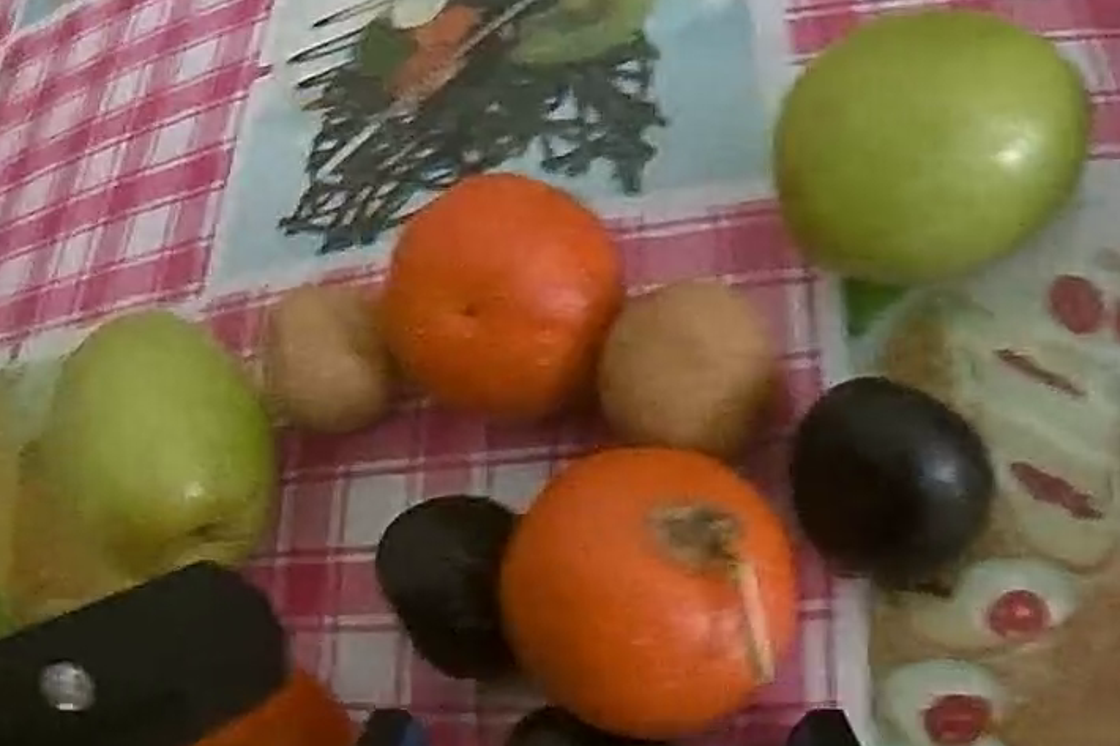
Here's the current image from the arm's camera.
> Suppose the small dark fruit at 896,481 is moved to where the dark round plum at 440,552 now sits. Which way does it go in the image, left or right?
Left
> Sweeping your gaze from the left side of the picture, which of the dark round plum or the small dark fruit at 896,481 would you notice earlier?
The dark round plum
